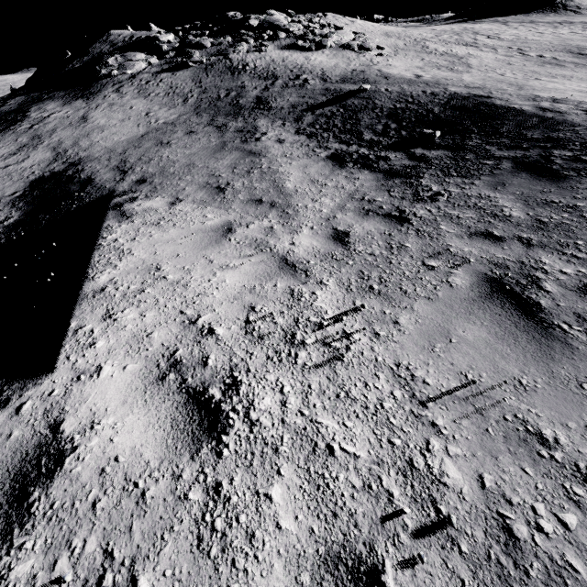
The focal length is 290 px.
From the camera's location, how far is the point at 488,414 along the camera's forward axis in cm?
209

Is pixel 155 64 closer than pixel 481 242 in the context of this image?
No

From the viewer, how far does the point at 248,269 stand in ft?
12.5

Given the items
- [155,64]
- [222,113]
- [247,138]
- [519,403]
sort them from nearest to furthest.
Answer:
[519,403] → [247,138] → [222,113] → [155,64]

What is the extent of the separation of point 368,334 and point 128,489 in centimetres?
217

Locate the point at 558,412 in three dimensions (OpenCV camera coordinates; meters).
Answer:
(1.84, 0.83, 2.04)

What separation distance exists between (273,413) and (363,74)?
683 inches

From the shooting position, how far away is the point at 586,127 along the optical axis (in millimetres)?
6578

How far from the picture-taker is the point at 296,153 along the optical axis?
7.97 m

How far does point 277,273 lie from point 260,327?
1111mm

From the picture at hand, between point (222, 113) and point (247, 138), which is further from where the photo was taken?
point (222, 113)

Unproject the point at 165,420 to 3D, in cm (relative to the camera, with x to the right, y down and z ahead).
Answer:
(-90, 90, 207)

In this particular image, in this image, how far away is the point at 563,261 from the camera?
11.0 ft

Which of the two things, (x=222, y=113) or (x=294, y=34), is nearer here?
(x=222, y=113)

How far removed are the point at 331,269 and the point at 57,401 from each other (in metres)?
3.03

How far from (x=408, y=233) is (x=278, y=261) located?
2.01 metres

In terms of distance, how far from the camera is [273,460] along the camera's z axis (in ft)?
6.11

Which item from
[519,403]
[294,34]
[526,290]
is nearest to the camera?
[519,403]

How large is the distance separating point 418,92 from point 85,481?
552 inches

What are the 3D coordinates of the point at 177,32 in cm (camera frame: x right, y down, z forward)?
(-826, -1857, 2089)

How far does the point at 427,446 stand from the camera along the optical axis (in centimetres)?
196

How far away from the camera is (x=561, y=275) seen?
3.18m

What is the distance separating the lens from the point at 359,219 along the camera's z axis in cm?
496
